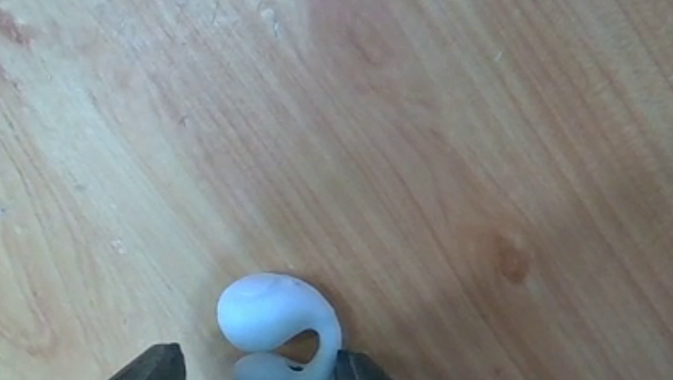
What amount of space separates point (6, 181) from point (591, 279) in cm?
11.8

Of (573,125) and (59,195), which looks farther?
(59,195)

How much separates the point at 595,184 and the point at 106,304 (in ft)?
0.33

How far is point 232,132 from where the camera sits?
0.15 meters

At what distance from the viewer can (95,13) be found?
0.15 metres

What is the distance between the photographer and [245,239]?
149mm

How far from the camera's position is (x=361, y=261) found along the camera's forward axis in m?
0.14

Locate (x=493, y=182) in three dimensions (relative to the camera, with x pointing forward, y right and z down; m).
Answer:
(0.137, 0.027, -0.001)

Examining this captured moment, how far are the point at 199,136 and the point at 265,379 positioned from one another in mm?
49

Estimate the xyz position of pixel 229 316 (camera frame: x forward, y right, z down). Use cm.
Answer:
(14.6, -2.1, 2.5)

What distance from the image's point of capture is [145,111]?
149mm

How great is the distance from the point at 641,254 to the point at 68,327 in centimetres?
11.6

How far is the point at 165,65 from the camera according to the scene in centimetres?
14.7

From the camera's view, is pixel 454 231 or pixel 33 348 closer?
pixel 454 231

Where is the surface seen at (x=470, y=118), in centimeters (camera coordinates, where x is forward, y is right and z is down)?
(13.5, 2.3, -1.2)

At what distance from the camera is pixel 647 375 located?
0.447 feet

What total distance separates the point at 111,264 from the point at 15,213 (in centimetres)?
2.4

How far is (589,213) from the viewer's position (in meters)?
0.13

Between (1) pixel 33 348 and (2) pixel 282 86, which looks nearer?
(2) pixel 282 86

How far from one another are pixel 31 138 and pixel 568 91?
0.342 feet

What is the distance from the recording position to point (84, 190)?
155 millimetres
